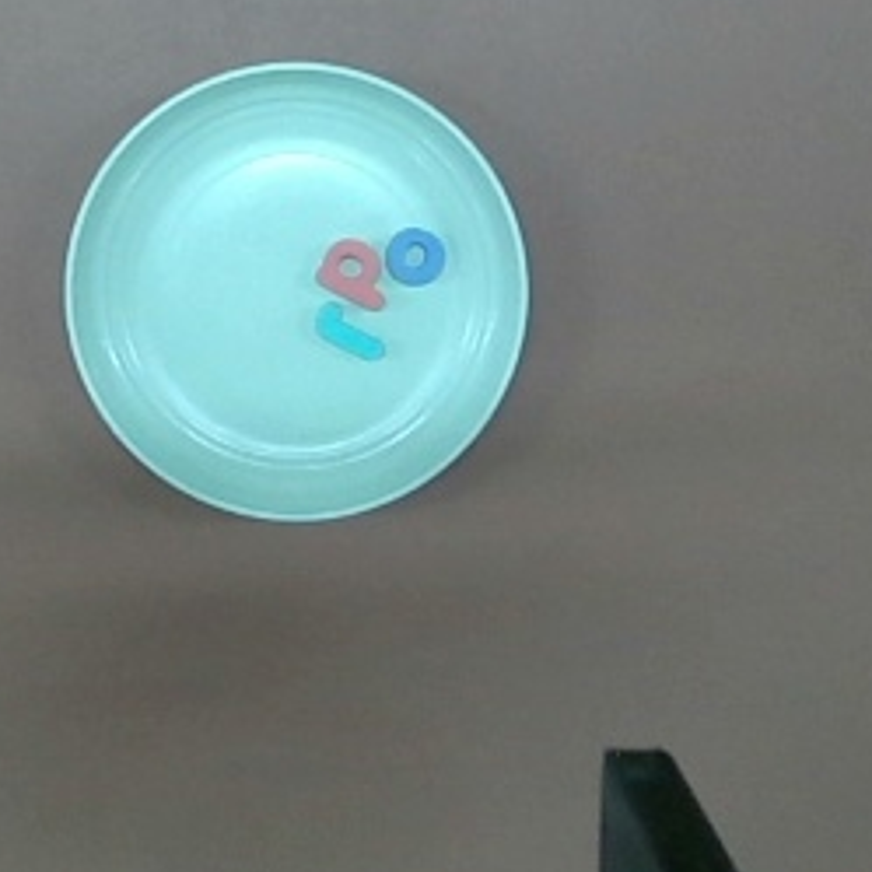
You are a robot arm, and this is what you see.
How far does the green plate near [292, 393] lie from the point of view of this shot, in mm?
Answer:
605
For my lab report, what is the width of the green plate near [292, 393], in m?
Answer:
0.197
